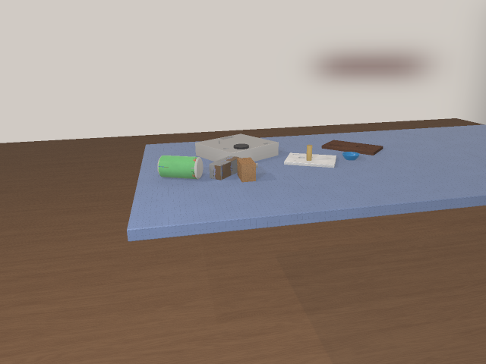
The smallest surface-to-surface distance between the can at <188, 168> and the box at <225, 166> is 1.0 inches.
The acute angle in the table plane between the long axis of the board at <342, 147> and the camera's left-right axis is 36 degrees.
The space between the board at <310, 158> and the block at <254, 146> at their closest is 1.6 inches.
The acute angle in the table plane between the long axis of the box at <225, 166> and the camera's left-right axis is 57 degrees.
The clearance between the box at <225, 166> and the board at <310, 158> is 6.1 inches.
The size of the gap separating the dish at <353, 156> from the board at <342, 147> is 2.2 inches.
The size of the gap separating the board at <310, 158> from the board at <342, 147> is 4.0 inches.
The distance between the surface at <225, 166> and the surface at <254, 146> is 8.4 inches.
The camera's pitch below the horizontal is 19 degrees.
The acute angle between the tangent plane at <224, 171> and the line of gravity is 0 degrees.
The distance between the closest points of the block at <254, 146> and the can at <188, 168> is 4.6 inches.
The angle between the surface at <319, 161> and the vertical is 88 degrees.
